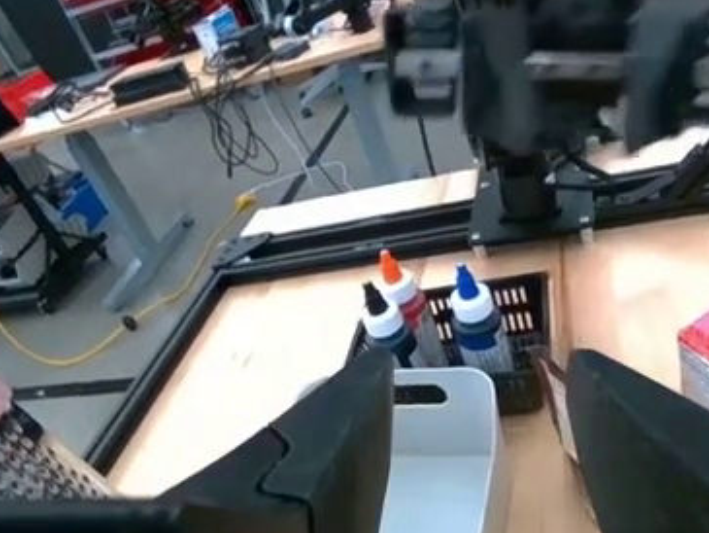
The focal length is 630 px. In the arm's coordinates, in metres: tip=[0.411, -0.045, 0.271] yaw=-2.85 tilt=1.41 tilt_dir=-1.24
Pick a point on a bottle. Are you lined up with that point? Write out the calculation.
Bottle: pixel (474, 314)
Going straight down, the gripper lands: below the picture
Error right in the picture ≈ -0.020 m
Error up in the picture ≈ 0.271 m
Picture right, in the arm's axes = (cos(yaw), sin(yaw)) = (cos(-2.85), sin(-2.85)) = (-0.958, -0.287)
Picture up, in the arm's axes = (-sin(yaw), cos(yaw)) = (0.287, -0.958)
Move = error right × picture right + error up × picture up = -0.020 × (-0.958, -0.287) + 0.271 × (0.287, -0.958) = (0.097, -0.254) m
Goal = tip + move = (0.411, -0.045) + (0.097, -0.254) = (0.508, -0.299) m
Distance to move = √(0.097² + (-0.254)²) = 0.272 m
Lined up (within 0.02 m)? 0.272 ≥ 0.02, so no
